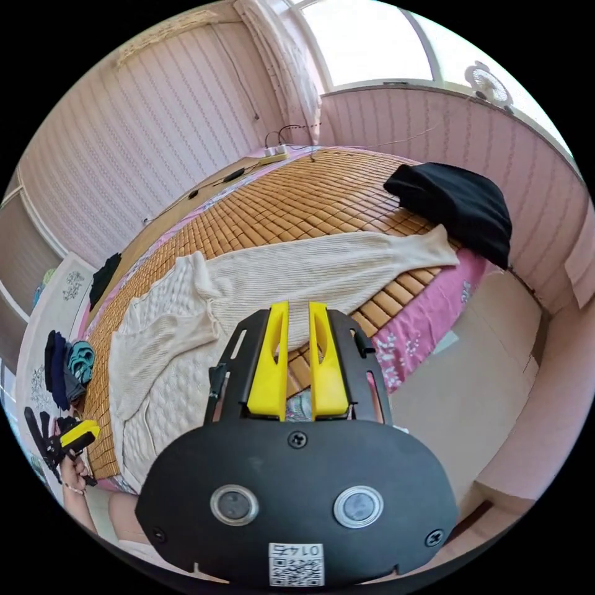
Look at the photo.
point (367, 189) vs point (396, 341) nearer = point (396, 341)
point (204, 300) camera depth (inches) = 14
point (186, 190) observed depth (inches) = 53
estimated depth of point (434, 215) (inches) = 10
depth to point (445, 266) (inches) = 10
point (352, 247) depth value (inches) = 12
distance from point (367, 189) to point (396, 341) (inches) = 17
